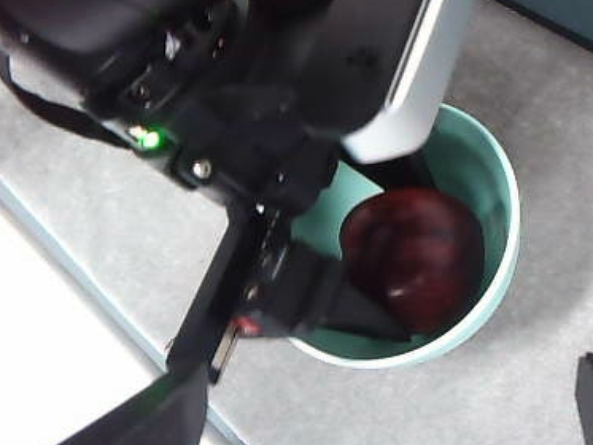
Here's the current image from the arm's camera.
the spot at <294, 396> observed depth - 351 millimetres
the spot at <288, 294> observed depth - 242 millimetres
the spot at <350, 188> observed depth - 342 millimetres
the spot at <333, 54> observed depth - 184 millimetres
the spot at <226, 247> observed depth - 238 millimetres
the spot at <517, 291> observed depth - 316 millimetres
